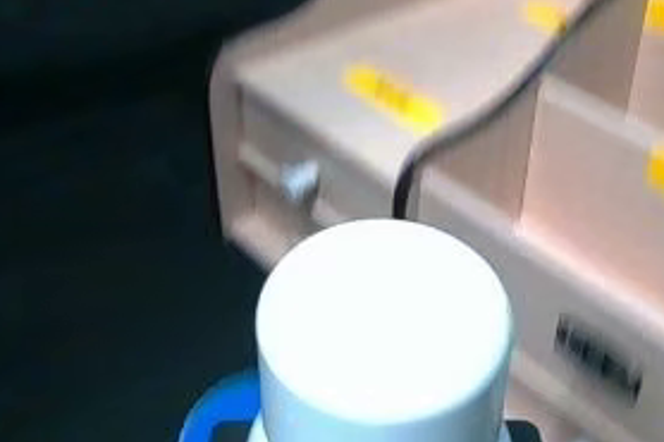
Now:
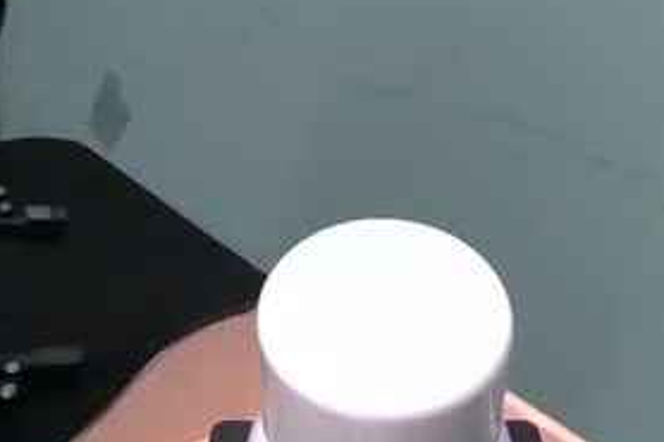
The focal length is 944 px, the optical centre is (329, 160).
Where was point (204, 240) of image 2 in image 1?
out of view
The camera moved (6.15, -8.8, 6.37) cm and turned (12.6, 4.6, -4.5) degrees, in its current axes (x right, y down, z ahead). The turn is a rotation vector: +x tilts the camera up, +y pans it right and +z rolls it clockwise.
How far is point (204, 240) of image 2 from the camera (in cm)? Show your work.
In image 1: out of view, so can't triangulate
Depth by eye ≈ 73.3 cm
